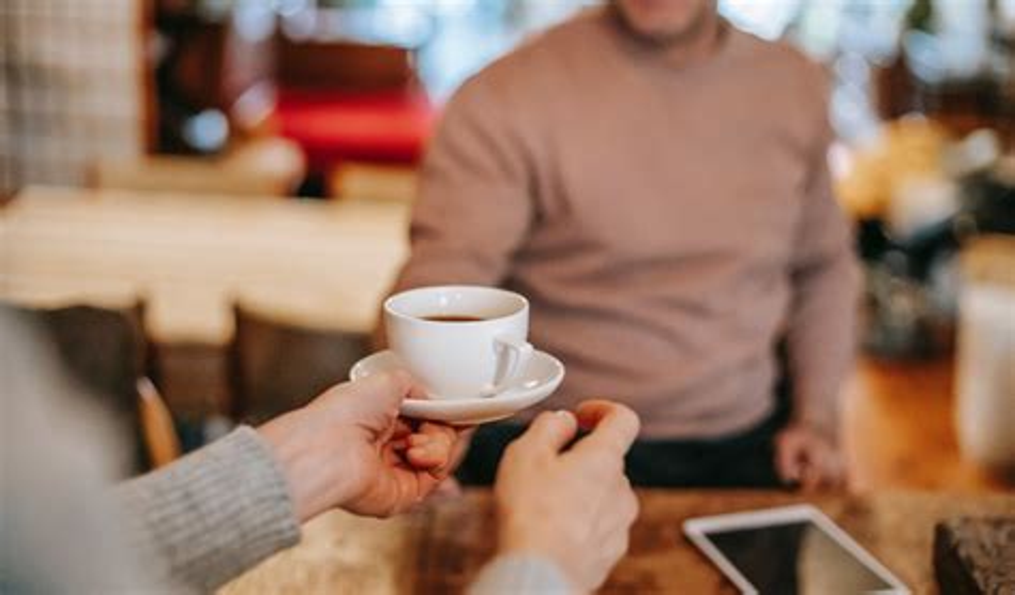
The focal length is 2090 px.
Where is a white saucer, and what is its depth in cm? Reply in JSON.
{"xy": [480, 405], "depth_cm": 157.8}
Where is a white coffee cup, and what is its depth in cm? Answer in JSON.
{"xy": [459, 341], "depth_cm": 156.6}
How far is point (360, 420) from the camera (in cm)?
159.7
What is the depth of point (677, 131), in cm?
230.7
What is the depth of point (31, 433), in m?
1.298
